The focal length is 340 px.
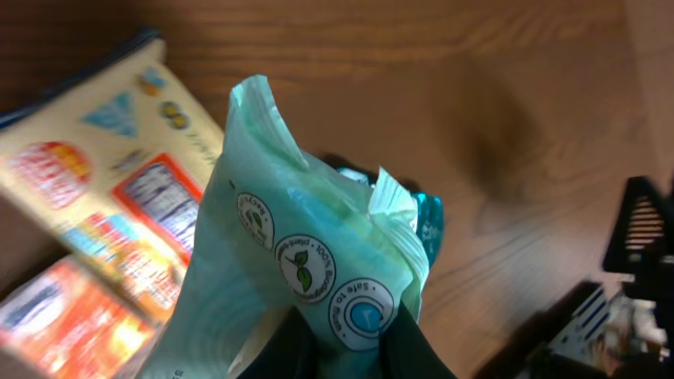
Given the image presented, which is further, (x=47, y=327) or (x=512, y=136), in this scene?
(x=512, y=136)

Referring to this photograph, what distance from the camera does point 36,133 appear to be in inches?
7.74

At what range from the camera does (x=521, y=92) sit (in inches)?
19.11

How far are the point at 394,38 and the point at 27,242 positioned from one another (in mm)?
363

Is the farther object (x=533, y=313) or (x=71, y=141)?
(x=533, y=313)

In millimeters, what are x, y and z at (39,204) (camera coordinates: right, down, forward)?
(-178, 9, 201)

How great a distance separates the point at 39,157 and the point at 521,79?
542 mm

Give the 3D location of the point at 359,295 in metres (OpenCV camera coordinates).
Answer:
(0.004, 0.022, 0.072)

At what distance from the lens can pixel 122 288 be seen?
0.723 feet

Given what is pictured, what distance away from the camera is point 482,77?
44.5 cm

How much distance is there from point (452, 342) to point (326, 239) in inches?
15.26

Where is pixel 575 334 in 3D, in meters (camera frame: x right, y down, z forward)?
(0.337, 0.206, 0.483)

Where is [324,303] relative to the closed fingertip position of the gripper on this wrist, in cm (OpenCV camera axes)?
(-0.2, -0.9, -2.2)

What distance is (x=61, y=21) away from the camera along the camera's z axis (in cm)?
23.0

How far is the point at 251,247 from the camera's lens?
0.093 m

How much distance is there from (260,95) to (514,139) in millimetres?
464

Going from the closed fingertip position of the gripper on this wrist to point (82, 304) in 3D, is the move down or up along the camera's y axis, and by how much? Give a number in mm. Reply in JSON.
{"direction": "down", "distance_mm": 37}

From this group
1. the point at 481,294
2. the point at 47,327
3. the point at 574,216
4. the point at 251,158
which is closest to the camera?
the point at 251,158

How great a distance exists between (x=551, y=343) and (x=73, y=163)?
0.550m

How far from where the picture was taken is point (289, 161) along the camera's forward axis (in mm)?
89

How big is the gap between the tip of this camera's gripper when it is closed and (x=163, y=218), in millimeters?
173

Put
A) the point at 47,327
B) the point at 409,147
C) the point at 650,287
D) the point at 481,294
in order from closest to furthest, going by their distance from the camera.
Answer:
the point at 47,327 → the point at 650,287 → the point at 409,147 → the point at 481,294

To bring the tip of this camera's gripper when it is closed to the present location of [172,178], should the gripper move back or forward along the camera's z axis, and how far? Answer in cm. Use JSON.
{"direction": "forward", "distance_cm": 13.2}

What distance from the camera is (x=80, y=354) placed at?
20.7cm

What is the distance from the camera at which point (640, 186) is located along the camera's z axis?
263mm

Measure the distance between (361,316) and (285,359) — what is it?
0.018 meters

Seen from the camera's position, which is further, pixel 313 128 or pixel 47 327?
pixel 313 128
